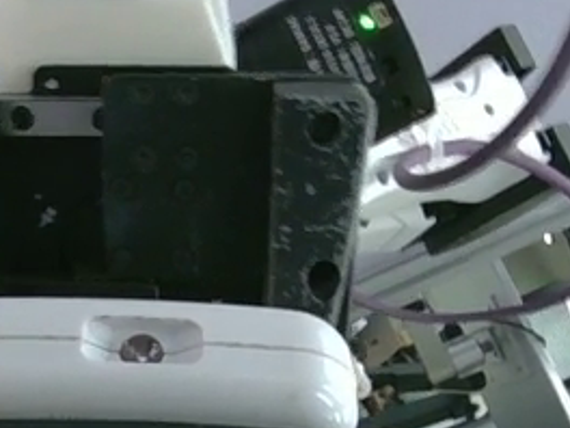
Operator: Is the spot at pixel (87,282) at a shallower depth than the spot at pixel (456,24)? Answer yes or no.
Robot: Yes.
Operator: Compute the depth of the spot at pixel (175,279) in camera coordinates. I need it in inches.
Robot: 9.2 in.
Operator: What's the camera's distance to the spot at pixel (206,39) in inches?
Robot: 9.3 in.
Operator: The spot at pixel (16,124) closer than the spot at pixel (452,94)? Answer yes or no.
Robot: Yes.
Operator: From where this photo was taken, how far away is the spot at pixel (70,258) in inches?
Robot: 9.3 in.
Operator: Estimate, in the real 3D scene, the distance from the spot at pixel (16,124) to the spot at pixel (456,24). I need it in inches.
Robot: 24.5 in.
